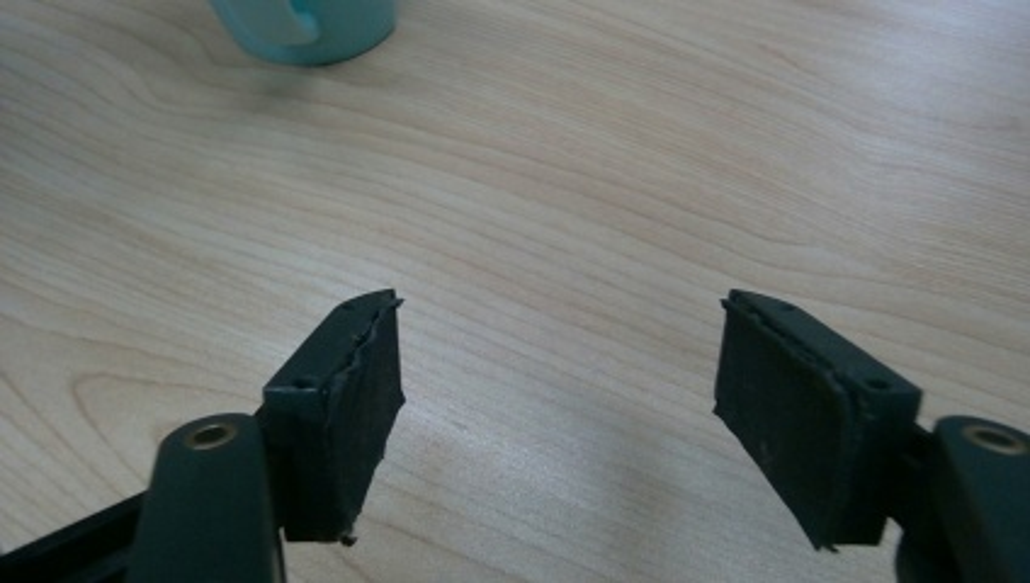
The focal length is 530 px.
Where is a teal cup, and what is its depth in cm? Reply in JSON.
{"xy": [309, 32], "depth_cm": 17.5}
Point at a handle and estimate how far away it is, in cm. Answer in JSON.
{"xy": [270, 30], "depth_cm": 18.0}
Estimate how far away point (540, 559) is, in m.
0.117
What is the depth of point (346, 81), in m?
0.197
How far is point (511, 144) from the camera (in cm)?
18.3
